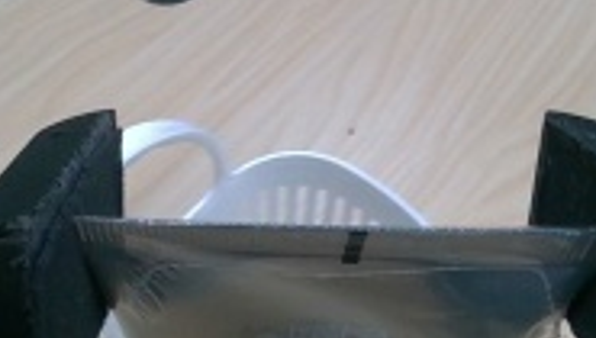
1. Tell me how far into the scene the spot at (394, 143) sits, measured from the camera.
The camera's distance to the spot at (394, 143) comes out to 40.5 centimetres.
2. Give a pixel on the basket, and its distance along the optical axis in cm.
(314, 172), 27.2 centimetres
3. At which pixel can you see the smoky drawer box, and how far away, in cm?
I can't spot any smoky drawer box.
